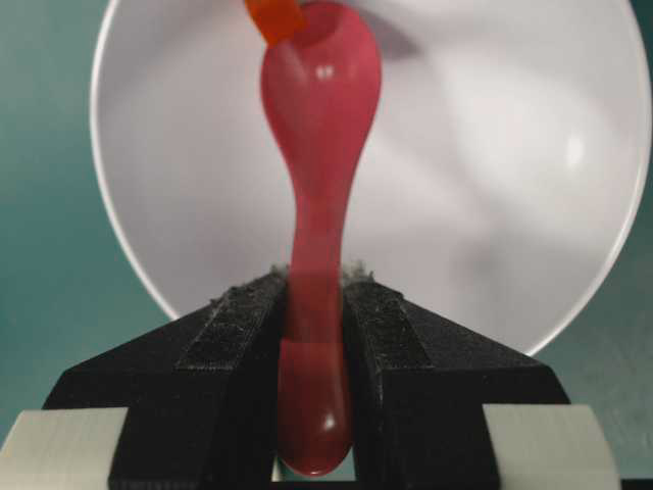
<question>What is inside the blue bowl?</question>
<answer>The bowl is white, not blue.</answer>
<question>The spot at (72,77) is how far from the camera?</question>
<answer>About 27.8 centimeters from the camera.</answer>
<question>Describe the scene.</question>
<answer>A black gripper with pale sections at its sides reaches in from the bottom of the view, with a red spoon between its fingers. Beyond it is a white bowl on a green surface. Part of an orange object shows at the top, by the end of the spoon.</answer>
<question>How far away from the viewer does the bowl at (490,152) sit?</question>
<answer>Approximately 22.5 centimeters.</answer>
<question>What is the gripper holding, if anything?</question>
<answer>It is holding a red spoon between its fingers.</answer>
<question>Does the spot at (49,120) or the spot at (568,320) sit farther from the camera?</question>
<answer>The spot at (49,120) is deeper.</answer>
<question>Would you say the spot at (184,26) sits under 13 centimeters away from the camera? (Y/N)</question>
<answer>N</answer>
